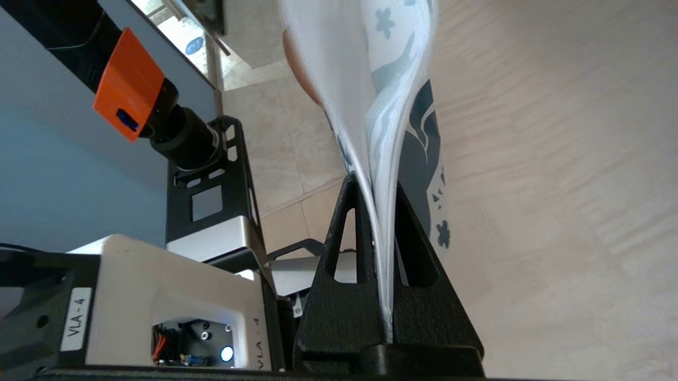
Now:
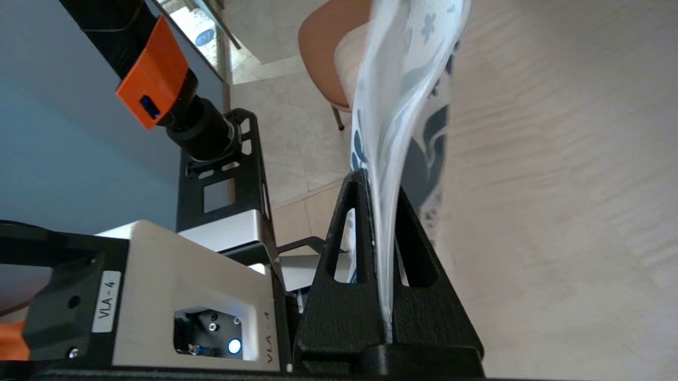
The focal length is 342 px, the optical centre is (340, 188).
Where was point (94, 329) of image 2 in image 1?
[63, 347]
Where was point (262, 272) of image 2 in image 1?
[251, 278]
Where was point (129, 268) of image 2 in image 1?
[100, 283]
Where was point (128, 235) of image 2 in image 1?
[99, 250]
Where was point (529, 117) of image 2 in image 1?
[499, 108]
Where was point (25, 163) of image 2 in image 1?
[17, 181]
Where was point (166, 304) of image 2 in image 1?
[144, 316]
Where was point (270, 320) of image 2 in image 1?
[260, 326]
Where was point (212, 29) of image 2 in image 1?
[201, 37]
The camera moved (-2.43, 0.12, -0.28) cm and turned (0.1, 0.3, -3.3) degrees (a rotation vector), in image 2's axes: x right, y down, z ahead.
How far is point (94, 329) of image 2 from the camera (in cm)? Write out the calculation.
In image 1: (63, 347)
Lens distortion: small
Corrected for the turn = (63, 347) rotated by (-0.1, -0.3, 3.3) degrees = (51, 332)
Disparity in x = 51 - 94 = -43 px
Pixels from centre = 51 - 340 = -289 px
Depth = (focal length * move right - pixels from centre * move ahead) / disparity = (342 * (-2.43) - (-289) * (-0.28)) / (-43) = (-831.06 - 80.92) / (-43) = -911.98 / (-43) = 21.2 cm
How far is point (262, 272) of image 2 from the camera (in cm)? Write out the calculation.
In image 1: (251, 278)
Lens distortion: small
Corrected for the turn = (251, 278) rotated by (-0.1, -0.3, 3.3) degrees = (244, 273)
Disparity in x = 244 - 262 = -18 px
Pixels from centre = 244 - 340 = -96 px
Depth = (focal length * move right - pixels from centre * move ahead) / disparity = (342 * (-2.43) - (-96) * (-0.28)) / (-18) = (-831.06 - 26.88) / (-18) = -857.94 / (-18) = 47.7 cm
